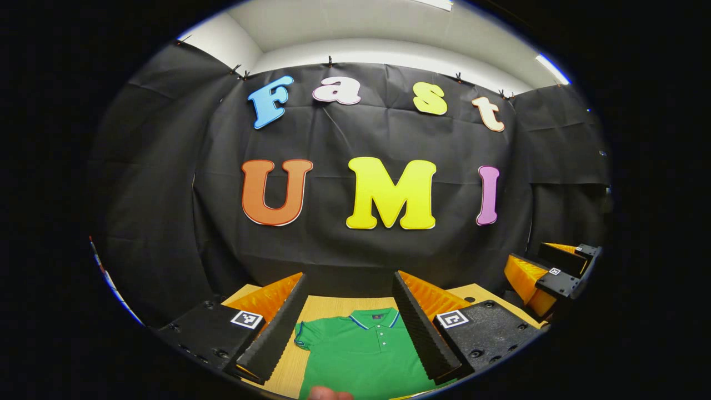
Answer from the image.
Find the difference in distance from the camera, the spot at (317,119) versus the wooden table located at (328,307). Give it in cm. 13.0 cm
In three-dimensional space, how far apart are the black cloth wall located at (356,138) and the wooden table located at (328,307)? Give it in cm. 73.4 cm
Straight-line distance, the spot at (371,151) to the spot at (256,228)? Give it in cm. 56.5 cm
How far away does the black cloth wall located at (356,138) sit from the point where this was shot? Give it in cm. 66.0 cm
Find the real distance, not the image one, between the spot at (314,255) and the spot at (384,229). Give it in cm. 28.2 cm
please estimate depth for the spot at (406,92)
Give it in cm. 67.7 cm
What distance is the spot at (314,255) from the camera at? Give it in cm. 61.7 cm
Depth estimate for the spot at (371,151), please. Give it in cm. 65.9 cm
